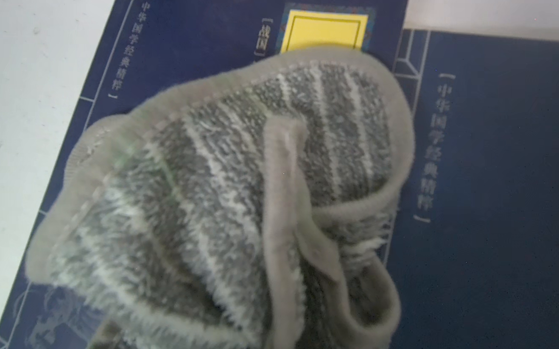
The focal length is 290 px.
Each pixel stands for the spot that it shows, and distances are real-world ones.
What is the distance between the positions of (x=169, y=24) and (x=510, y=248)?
5.92 inches

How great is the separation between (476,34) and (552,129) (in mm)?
38

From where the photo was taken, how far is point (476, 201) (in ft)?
0.32

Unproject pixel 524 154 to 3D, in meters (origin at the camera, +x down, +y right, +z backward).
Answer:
(-0.007, 0.078, -0.095)

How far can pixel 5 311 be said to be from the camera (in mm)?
128

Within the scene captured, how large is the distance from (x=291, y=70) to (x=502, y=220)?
0.08m

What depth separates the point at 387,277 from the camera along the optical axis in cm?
9.4

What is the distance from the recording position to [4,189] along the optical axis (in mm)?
138

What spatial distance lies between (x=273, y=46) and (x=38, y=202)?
5.17 inches

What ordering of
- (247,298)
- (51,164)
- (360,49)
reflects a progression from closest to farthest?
(247,298)
(360,49)
(51,164)

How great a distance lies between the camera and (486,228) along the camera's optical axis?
96mm

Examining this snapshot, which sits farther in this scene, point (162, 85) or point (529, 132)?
point (162, 85)

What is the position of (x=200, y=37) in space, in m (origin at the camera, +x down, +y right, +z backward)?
(-0.056, -0.035, -0.118)

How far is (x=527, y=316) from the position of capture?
0.09 meters

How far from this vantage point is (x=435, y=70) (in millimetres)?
101

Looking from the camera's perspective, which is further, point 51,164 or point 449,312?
point 51,164

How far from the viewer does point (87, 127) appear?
0.13 metres

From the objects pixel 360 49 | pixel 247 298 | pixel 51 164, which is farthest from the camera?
pixel 51 164

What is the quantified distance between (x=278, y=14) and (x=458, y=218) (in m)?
0.10

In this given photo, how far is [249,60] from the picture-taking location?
11.2 cm

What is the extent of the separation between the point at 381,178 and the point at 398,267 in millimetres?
29

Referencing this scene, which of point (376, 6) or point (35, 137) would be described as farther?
point (35, 137)

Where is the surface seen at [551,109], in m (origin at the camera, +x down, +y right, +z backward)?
(-0.020, 0.087, -0.095)
